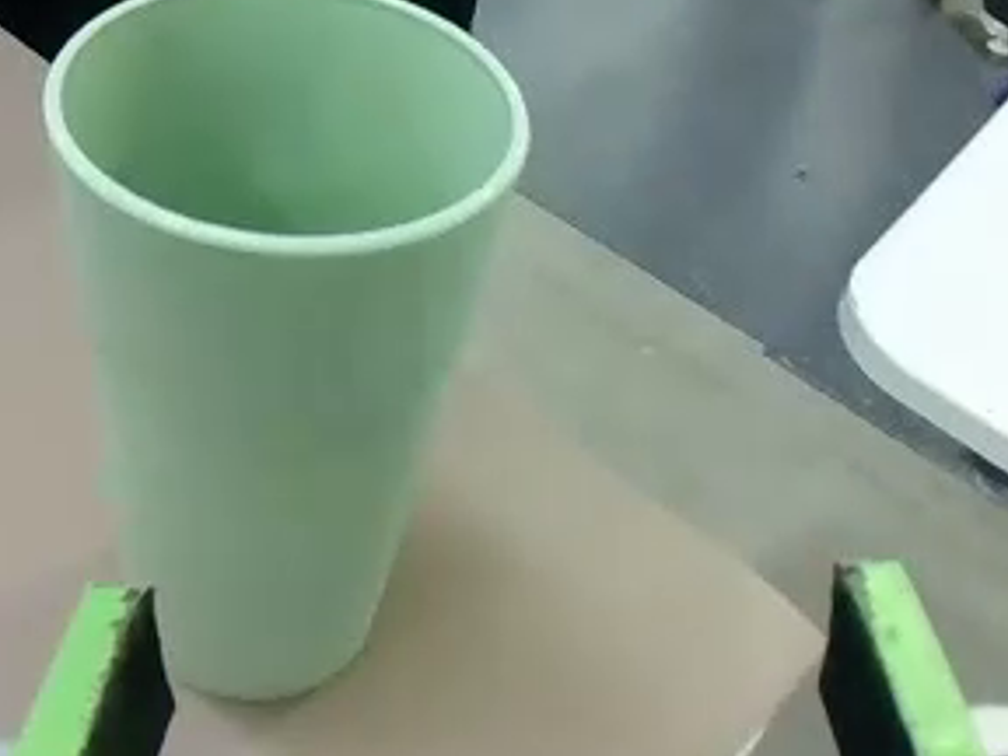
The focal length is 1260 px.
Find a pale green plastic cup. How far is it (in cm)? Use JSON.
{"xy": [292, 155], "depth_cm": 27.7}
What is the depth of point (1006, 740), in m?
0.106
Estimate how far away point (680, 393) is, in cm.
164.8
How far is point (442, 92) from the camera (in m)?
0.256
